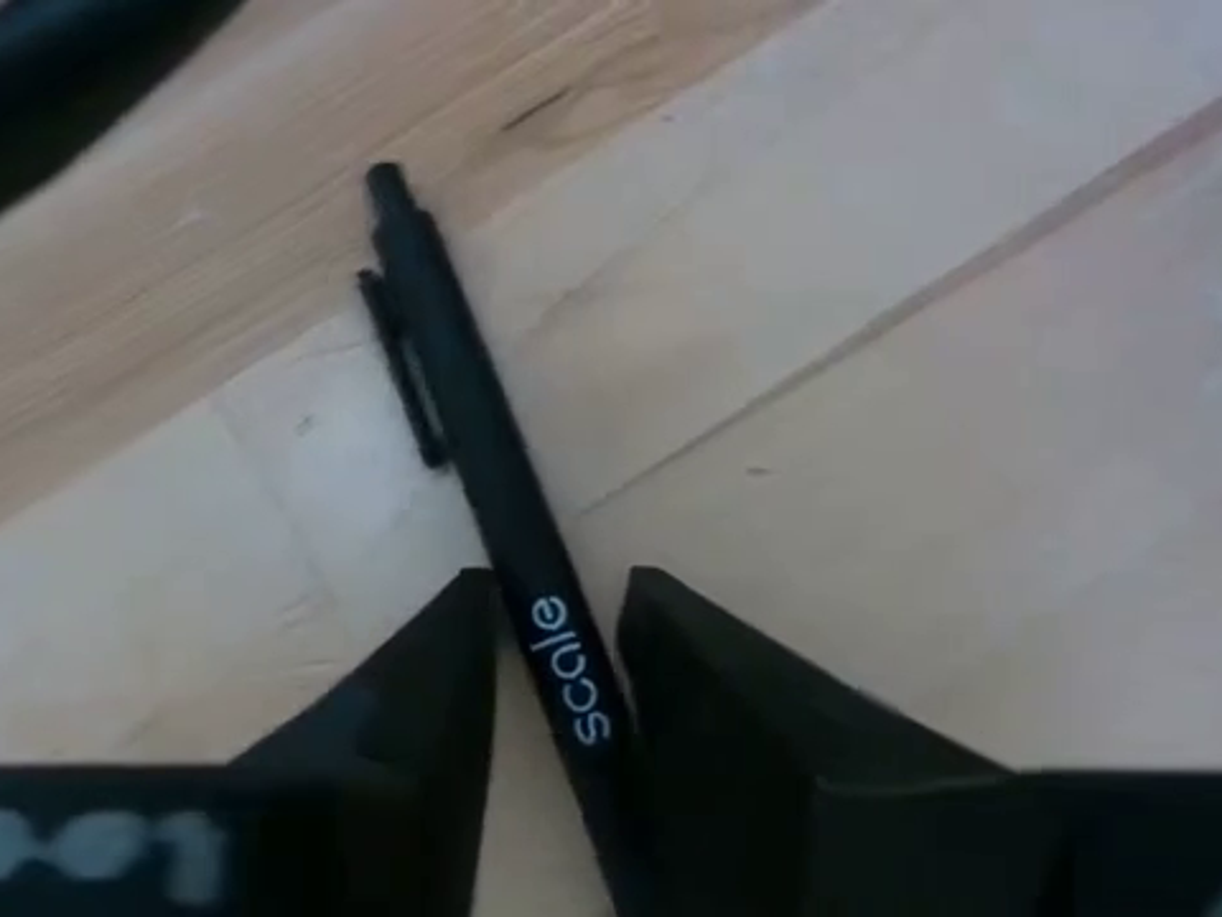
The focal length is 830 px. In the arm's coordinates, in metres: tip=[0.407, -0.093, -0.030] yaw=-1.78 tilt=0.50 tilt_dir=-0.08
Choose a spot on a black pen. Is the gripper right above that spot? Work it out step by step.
Black pen: at (469, 383)
Going straight down, the gripper lands at: (573, 611)
Error right in the picture ≈ -0.011 m
Error up in the picture ≈ 0.023 m
Picture right, in the arm's axes = (cos(yaw), sin(yaw)) = (cos(-1.78), sin(-1.78)) = (-0.208, -0.978)
Picture up, in the arm's axes = (-sin(yaw), cos(yaw)) = (0.978, -0.208)
Move = error right × picture right + error up × picture up = -0.011 × (-0.208, -0.978) + 0.023 × (0.978, -0.208) = (0.025, 0.006) m
Target = tip + move = (0.407, -0.093) + (0.025, 0.006) = (0.432, -0.087) m
Length of the move = √(0.025² + 0.006²) = 0.026 m
Lined up (within 0.02 m)? 0.026 ≥ 0.02, so no
